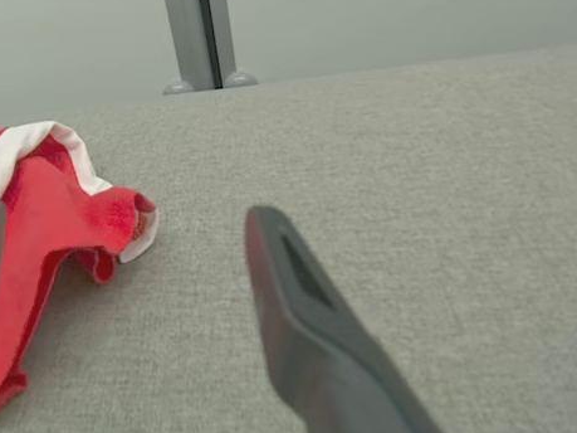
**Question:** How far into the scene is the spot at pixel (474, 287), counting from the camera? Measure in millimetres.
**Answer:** Around 232 mm.

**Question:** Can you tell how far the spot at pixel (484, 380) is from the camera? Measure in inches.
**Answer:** Around 7.9 in.

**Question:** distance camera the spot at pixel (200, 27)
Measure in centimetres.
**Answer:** Around 65.8 cm.

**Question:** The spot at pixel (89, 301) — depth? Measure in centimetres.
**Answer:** Around 23.3 cm.

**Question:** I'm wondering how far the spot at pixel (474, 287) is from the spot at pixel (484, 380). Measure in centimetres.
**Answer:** Around 3.9 cm.

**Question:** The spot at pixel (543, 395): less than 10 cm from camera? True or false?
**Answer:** False.

